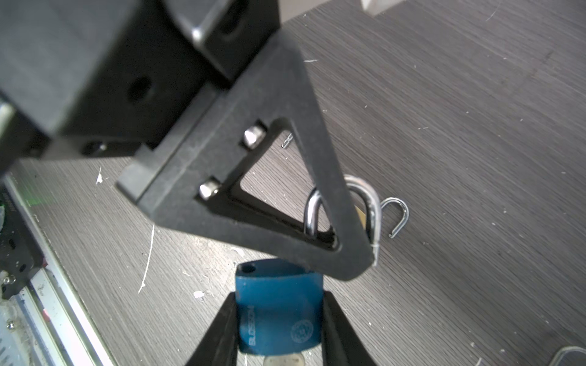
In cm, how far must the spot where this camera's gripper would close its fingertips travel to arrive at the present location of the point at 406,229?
15.8

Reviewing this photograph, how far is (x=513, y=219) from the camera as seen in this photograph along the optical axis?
0.181 m

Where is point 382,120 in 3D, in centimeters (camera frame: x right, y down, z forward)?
(10.7, -6.4, 21.3)

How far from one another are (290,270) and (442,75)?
0.810ft

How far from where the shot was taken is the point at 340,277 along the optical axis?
79mm

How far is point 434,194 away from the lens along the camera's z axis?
0.639 ft

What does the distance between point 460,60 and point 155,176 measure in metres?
0.290

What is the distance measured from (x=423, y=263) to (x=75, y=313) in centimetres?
38.7

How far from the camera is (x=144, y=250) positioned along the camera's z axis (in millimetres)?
239

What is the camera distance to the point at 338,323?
0.071 m

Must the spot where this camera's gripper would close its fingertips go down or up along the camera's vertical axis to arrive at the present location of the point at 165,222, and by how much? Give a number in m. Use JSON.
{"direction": "up", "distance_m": 0.040}

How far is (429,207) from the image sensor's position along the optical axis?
0.194 metres

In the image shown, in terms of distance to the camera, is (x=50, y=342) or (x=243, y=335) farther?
(x=50, y=342)

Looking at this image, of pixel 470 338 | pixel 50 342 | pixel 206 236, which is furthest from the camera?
pixel 50 342

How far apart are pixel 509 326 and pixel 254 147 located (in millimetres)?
257

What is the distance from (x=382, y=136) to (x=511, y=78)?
5.08 inches

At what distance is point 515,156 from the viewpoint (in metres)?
0.188

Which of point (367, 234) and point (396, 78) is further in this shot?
point (396, 78)

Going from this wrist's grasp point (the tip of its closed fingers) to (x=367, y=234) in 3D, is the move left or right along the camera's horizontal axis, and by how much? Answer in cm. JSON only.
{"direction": "right", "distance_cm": 3.8}

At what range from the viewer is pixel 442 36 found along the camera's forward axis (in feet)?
0.705

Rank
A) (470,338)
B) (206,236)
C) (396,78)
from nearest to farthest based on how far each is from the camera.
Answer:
(206,236)
(470,338)
(396,78)

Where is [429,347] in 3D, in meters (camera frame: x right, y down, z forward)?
(0.130, 0.132, 0.178)

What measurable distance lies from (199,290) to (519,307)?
0.292 m

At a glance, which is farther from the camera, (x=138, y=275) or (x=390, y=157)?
(x=138, y=275)

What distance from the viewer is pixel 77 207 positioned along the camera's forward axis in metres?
0.265

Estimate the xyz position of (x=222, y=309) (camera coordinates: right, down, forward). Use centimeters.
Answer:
(-2.2, 4.4, 7.8)

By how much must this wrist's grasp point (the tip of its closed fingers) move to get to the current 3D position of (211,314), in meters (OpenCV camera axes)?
(-0.071, 0.076, 0.121)
